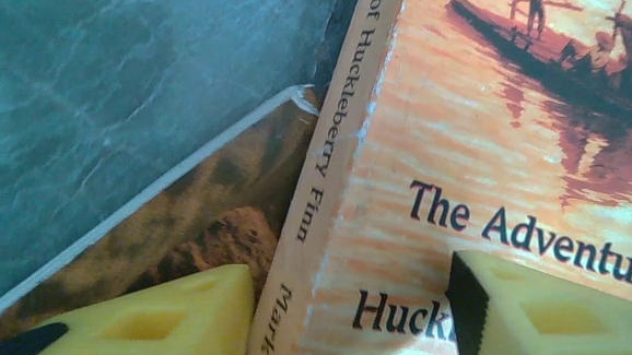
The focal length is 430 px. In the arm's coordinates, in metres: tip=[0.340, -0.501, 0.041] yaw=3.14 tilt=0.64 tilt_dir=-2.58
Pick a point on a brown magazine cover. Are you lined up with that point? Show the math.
Brown magazine cover: at (186, 225)
Where the gripper would land if lowered straight down: (350, 274)
Offset right in the picture ≈ -0.031 m
Offset up in the picture ≈ 0.014 m
Picture right, in the arm's axes = (cos(yaw), sin(yaw)) = (cos(3.14), sin(3.14)) = (-1.000, 0.002)
Picture up, in the arm's axes = (-sin(yaw), cos(yaw)) = (-0.002, -1.000)
Move = offset right × picture right + offset up × picture up = -0.031 × (-1.000, 0.002) + 0.014 × (-0.002, -1.000) = (0.031, -0.014) m
Goal = tip + move = (0.340, -0.501) + (0.031, -0.014) = (0.371, -0.515) m
Distance to move = √(0.031² + (-0.014)²) = 0.034 m
Lined up (within 0.02 m)? 0.034 ≥ 0.02, so no
